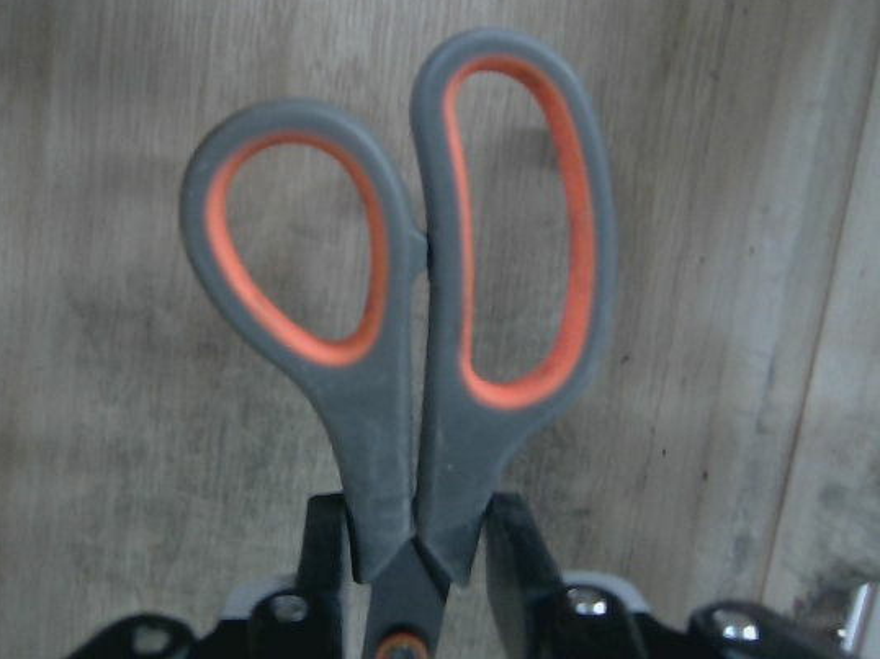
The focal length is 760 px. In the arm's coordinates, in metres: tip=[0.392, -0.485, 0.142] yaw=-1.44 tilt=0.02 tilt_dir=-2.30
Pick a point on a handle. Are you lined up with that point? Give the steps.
Handle: pixel (354, 380)
Going straight down, the gripper lands at: (416, 542)
Offset right in the image: about -0.012 m
Offset up in the image: about 0.043 m
Image right, in the arm's axes = (cos(yaw), sin(yaw)) = (cos(-1.44), sin(-1.44)) = (0.130, -0.991)
Image up, in the arm's axes = (-sin(yaw), cos(yaw)) = (0.991, 0.130)
Move = offset right * image right + offset up * image up = -0.012 * (0.130, -0.991) + 0.043 * (0.991, 0.130) = (0.041, 0.017) m
New position = tip + move = (0.392, -0.485) + (0.041, 0.017) = (0.433, -0.468) m
Length of the move = sqrt(0.041^2 + 0.017^2) = 0.044 m
Lined up (within 0.02 m)? 0.044 >= 0.02, so no
